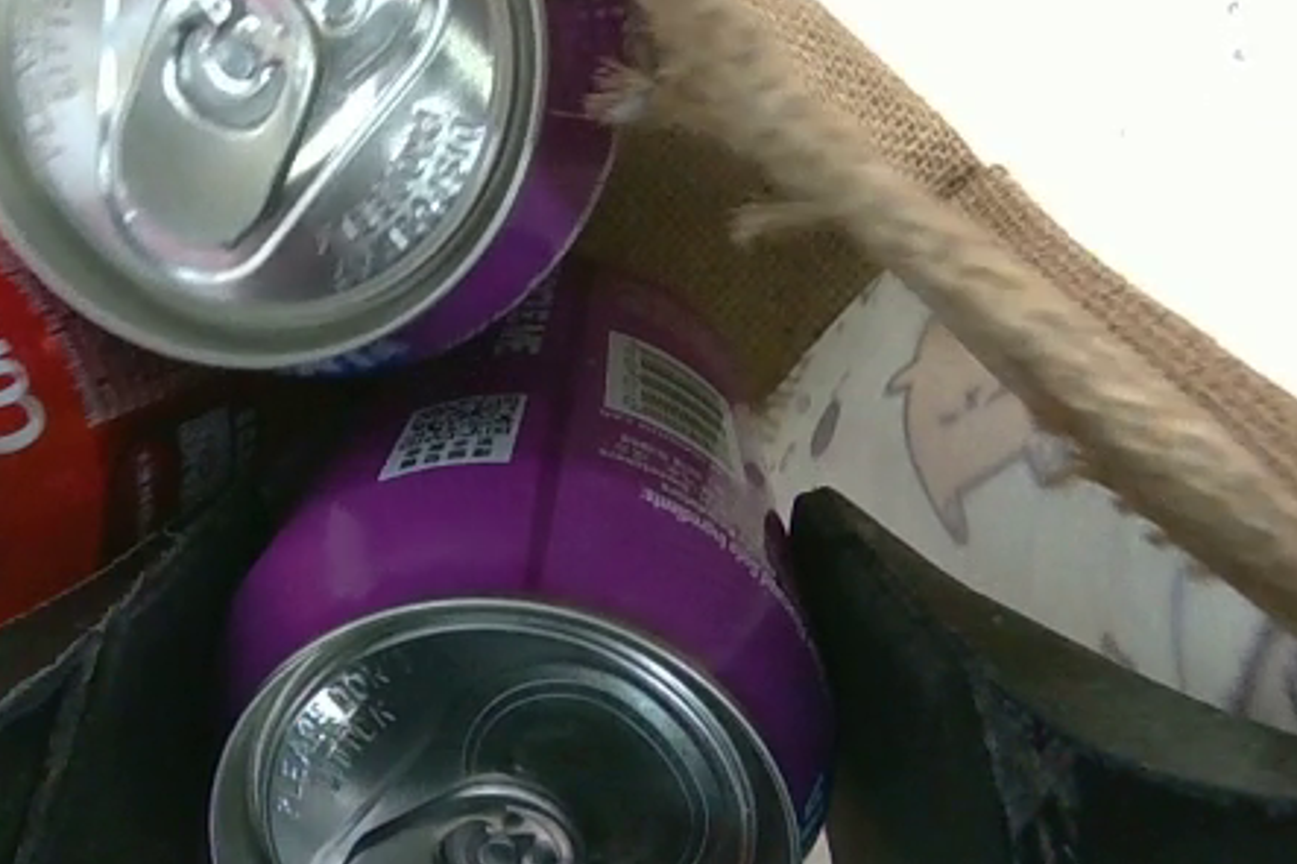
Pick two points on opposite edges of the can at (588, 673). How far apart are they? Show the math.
True size ≈ 5.5 cm
Opposite edges: (227, 646), (826, 691)
Size in pixels = √((826 - 227)² + (691 - 646)²) = 601 px
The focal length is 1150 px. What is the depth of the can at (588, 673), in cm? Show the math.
Distance = focal length × true size / size in pixels = 1150 × 5.5 / 601 = 10.5 cm
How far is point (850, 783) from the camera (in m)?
0.121
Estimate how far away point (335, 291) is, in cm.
10.4
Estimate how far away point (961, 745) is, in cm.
9.1
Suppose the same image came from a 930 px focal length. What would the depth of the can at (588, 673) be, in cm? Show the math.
Distance = focal length × true size / size in pixels = 930 × 5.5 / 601 = 8.5 cm
